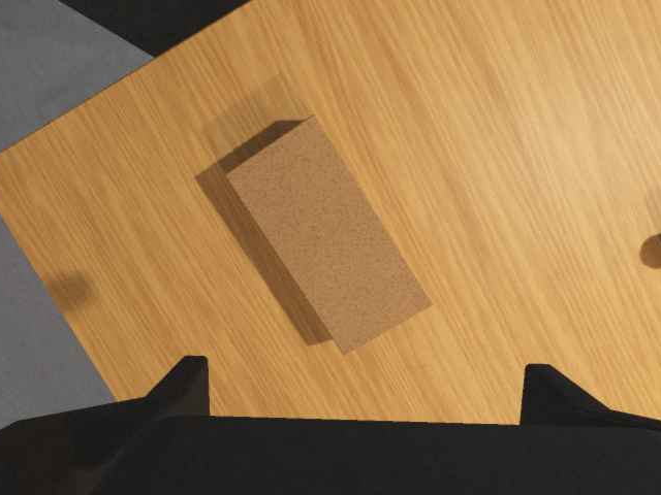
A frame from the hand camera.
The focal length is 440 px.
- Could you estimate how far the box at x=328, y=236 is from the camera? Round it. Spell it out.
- thirty-three centimetres
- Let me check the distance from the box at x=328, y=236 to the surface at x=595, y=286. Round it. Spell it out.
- twenty-three centimetres
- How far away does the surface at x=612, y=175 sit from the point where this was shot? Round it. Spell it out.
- thirty-five centimetres
